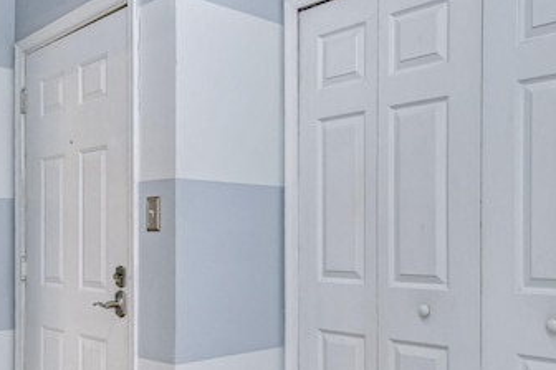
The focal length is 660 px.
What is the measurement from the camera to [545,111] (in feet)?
6.04

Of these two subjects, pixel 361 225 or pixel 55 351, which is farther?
pixel 55 351

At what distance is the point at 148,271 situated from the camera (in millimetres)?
2219

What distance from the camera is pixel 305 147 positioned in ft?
7.94

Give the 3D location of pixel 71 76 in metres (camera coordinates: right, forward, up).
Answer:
(-0.84, 2.69, 0.44)

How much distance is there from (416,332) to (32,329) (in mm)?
1718

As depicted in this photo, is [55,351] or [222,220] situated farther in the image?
[55,351]

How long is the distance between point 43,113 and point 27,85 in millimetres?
205

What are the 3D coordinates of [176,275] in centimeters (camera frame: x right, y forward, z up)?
(-33, 211, -29)

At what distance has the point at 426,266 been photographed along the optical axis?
205 cm

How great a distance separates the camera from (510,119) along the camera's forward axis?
1896 mm

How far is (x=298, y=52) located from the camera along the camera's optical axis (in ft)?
8.15

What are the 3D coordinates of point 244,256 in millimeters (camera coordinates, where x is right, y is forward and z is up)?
(-121, 2327, -256)

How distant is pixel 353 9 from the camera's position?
2.30 m

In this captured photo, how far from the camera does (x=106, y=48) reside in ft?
8.23

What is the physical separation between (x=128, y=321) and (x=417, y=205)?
3.53 ft

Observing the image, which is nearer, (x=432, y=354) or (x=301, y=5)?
(x=432, y=354)

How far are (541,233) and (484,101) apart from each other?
41 cm

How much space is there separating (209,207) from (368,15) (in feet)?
2.70

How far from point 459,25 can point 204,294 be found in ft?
3.78

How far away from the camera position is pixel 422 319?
6.70 ft
